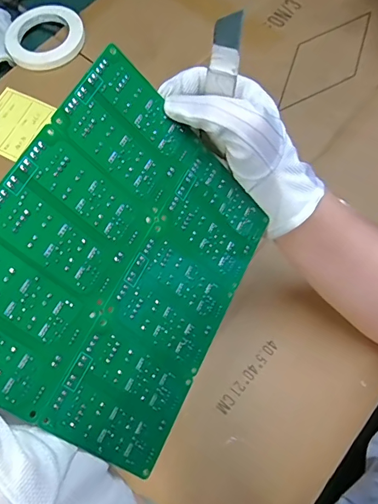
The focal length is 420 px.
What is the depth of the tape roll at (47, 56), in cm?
61.1
